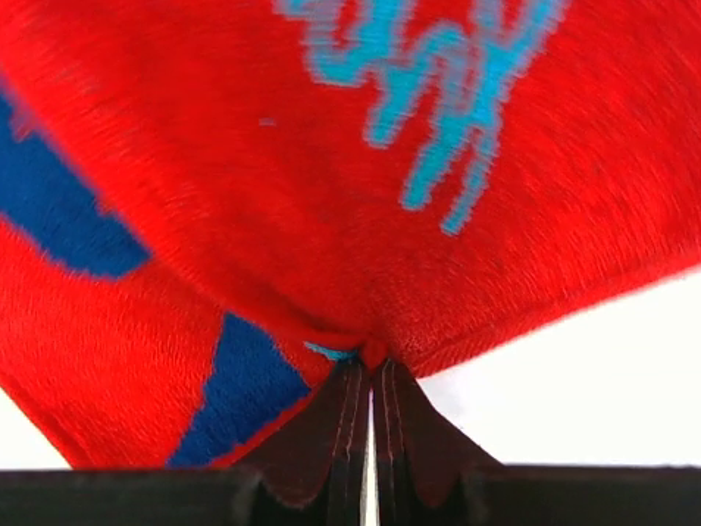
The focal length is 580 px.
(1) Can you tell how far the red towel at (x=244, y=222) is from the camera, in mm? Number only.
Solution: 127
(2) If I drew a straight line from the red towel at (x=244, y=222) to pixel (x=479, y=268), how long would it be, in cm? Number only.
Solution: 5.3
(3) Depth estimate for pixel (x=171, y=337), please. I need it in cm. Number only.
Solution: 13.5
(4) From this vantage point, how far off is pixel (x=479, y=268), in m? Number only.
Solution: 0.130
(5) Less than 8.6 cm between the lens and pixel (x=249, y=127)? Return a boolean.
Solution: false
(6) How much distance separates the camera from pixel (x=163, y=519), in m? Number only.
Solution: 0.031
